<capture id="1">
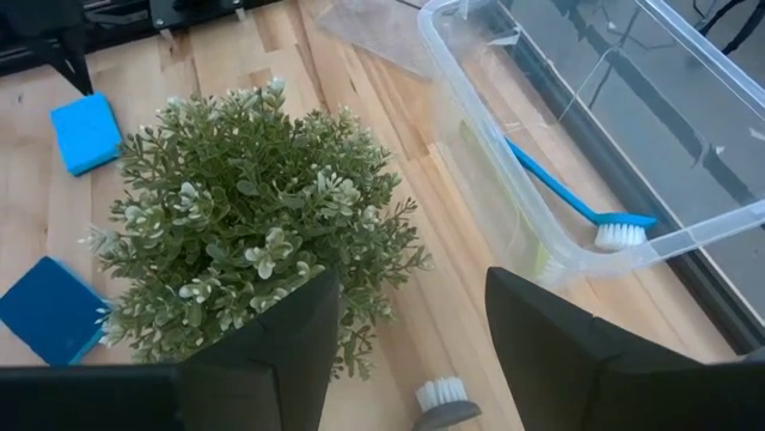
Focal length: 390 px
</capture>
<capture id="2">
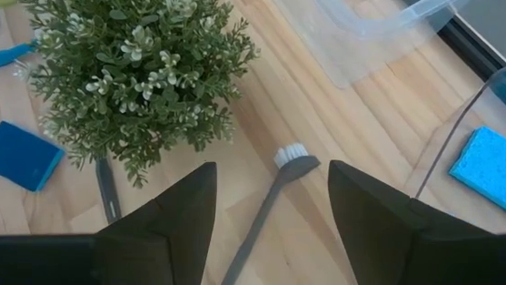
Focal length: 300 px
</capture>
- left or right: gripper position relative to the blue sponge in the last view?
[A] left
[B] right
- [A] left
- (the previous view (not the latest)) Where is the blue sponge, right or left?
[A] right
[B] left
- [B] left
